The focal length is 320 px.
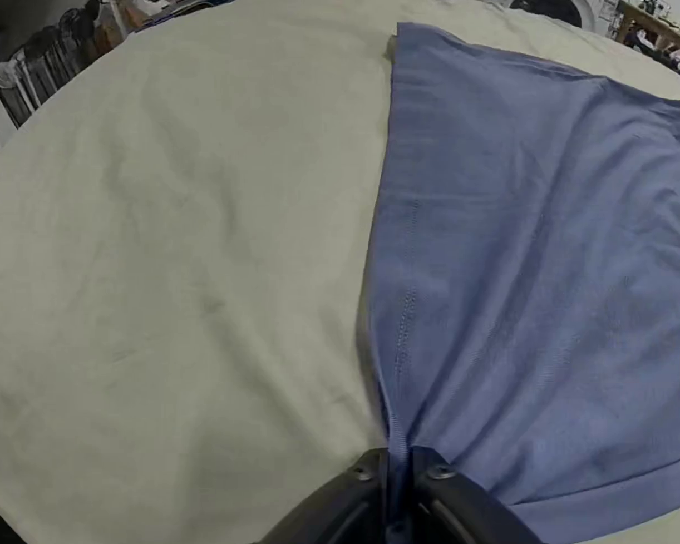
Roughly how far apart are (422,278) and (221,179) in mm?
146

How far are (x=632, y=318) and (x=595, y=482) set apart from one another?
105 mm

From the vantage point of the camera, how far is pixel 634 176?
17.1 centimetres

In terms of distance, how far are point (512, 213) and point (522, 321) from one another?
6.3 centimetres

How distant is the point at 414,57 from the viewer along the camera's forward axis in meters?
0.26

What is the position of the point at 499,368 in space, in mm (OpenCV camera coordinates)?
(76, 46, 134)

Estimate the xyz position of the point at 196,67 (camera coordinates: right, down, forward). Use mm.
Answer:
(-181, -248, 315)

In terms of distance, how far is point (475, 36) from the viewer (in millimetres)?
348

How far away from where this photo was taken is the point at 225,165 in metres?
0.21

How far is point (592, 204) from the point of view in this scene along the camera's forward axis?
16.4 cm

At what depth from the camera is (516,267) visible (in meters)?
0.15

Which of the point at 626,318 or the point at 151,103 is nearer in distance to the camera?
the point at 626,318

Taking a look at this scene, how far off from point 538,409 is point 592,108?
0.872 ft

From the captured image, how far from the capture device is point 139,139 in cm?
24.0

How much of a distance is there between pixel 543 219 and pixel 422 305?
0.09 meters

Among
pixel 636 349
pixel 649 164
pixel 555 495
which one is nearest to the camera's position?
pixel 555 495

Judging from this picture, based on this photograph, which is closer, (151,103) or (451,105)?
(451,105)

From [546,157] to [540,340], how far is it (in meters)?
0.13

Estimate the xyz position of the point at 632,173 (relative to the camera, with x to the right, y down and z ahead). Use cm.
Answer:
(22.6, -9.0, 17.2)

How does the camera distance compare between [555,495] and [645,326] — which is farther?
[645,326]

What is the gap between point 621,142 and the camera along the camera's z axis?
0.18 meters

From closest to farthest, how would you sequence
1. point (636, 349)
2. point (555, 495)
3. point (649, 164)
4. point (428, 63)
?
1. point (555, 495)
2. point (636, 349)
3. point (649, 164)
4. point (428, 63)

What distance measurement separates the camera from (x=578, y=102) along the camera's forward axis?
20.1cm
